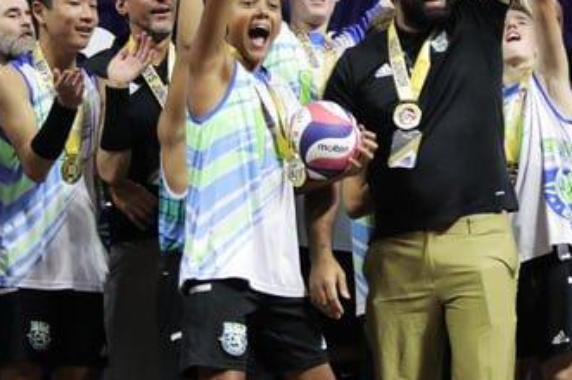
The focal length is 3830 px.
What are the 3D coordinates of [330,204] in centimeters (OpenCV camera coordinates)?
(13, 4, 1126)

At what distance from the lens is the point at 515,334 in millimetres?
11739

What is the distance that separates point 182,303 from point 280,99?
69 centimetres

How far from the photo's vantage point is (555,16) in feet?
39.3

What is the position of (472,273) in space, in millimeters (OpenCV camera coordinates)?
(530, 238, 10860)

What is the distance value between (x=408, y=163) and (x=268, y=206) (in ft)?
1.51

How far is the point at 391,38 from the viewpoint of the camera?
11.4m

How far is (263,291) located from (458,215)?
2.13ft

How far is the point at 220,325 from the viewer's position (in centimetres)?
1059

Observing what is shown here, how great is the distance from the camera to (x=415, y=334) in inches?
433

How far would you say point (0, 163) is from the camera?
12239mm

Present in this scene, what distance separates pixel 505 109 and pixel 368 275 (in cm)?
138

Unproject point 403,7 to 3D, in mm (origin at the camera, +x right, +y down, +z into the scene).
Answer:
(346, -537, 11254)

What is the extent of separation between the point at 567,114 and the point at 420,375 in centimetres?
169

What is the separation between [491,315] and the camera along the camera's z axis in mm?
10877

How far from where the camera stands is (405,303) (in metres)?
11.0

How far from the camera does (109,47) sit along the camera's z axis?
1358 cm

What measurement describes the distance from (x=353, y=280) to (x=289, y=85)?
0.89 meters
